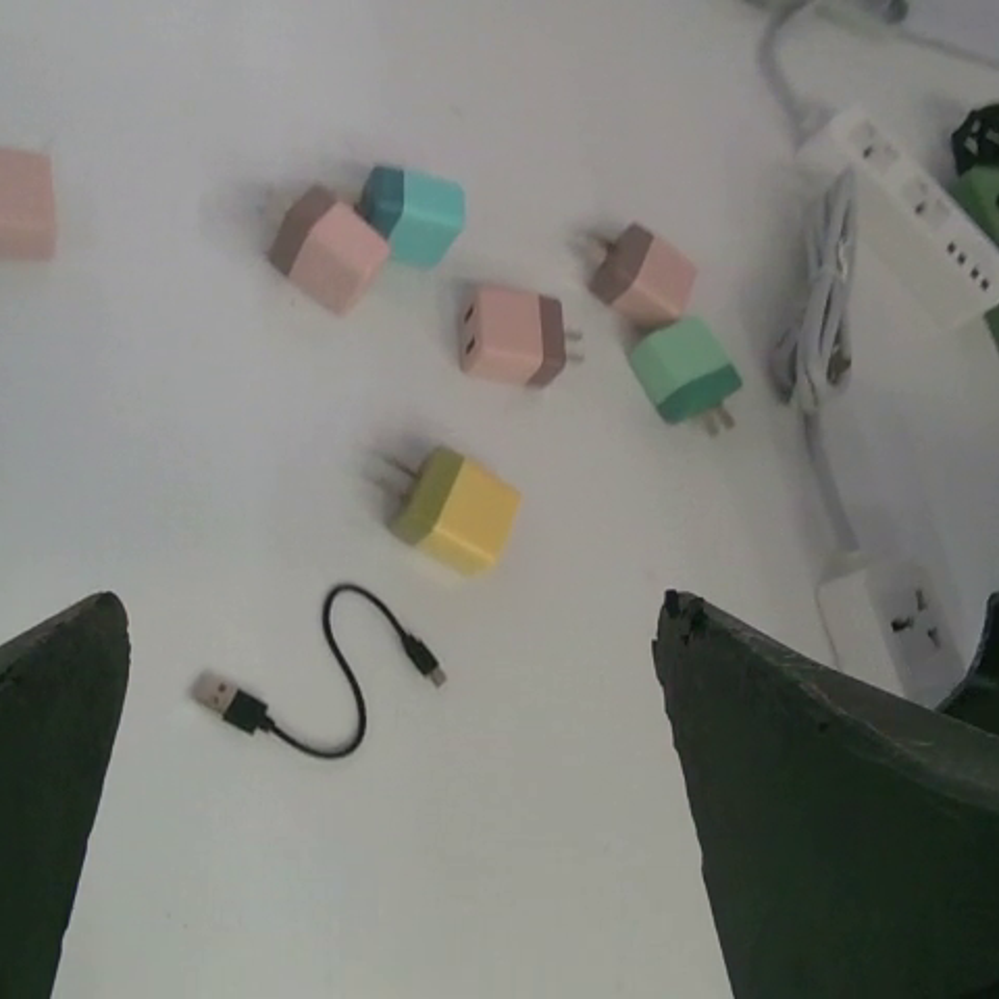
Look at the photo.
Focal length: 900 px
Which side edge of the image, right or left, would the white power strip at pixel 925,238 reach if pushed sideways along the longest route out?
A) right
B) left
B
With the origin at the white power strip and x increasing to the right in the image, is the pale pink plug at pixel 331,250's x coordinate positive or negative?
A) negative
B) positive
A
